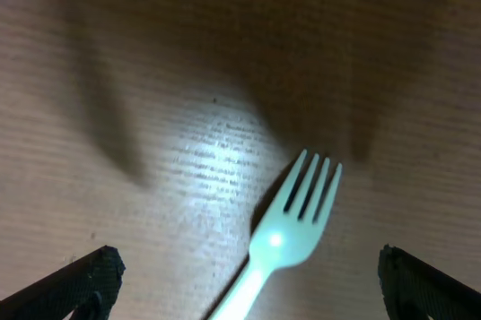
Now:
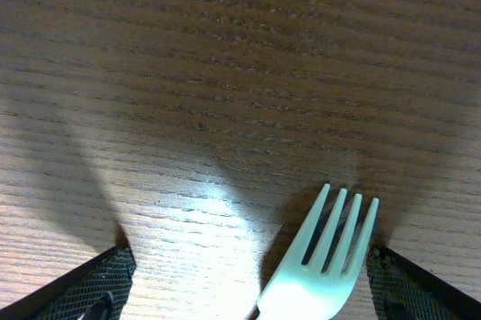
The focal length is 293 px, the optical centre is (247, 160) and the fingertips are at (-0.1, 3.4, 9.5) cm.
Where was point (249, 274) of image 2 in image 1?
[242, 224]
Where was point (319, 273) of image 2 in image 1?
[296, 219]
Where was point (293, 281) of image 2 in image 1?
[276, 227]
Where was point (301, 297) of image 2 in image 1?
[282, 240]
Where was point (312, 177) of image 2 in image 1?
[294, 144]
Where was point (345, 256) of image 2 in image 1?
[316, 206]
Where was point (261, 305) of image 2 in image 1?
[251, 248]
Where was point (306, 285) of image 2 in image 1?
[286, 230]
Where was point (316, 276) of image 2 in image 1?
[294, 222]
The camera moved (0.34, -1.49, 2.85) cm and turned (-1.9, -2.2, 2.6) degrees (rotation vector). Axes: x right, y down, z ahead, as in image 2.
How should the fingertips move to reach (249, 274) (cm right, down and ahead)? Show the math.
Same point in image 1: (242, 224)
Lens distortion: small
Corrected for the turn = (242, 224) rotated by (1.9, 2.2, -2.6) degrees = (256, 214)
Disparity in y = 214 - 274 = -60 px
Pixels from centre = 214 - 160 = 54 px
Depth = (focal length · move down - pixels from centre · move ahead) / disparity = (293 · (-1.49) - 54 · 2.85) / (-60) = (-436.57 - 153.9) / (-60) = -590.47 / (-60) = 9.8 cm
Right of the camera = (x - centre x) · depth / focal length = (249 - 247) · 9.8 / 293 = 0.1 cm
Down from the camera = (y - centre y) · depth / focal length = (274 - 160) · 9.8 / 293 = 3.8 cm
Offset = (right, down, depth) - fingertips = (0.1, 3.8, 9.8) - (-0.1, 3.4, 9.5) = (0.2, 0.4, 0.3) cm
Between the fingers? yes
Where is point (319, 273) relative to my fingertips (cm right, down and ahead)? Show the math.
Same point in image 1: (296, 219)
Lens distortion: small
Corrected for the turn = (296, 219) rotated by (1.9, 2.2, -2.6) degrees = (310, 207)
Disparity in y = 207 - 273 = -66 px
Pixels from centre = 207 - 160 = 47 px
Depth = (focal length · move down - pixels from centre · move ahead) / disparity = (293 · (-1.49) - 47 · 2.85) / (-66) = (-436.57 - 133.95) / (-66) = -570.52 / (-66) = 8.6 cm
Right of the camera = (x - centre x) · depth / focal length = (319 - 247) · 8.6 / 293 = 2.1 cm
Down from the camera = (y - centre y) · depth / focal length = (273 - 160) · 8.6 / 293 = 3.3 cm
Offset = (right, down, depth) - fingertips = (2.1, 3.3, 8.6) - (-0.1, 3.4, 9.5) = (2.2, -0.1, -0.9) cm
Between the fingers? maybe
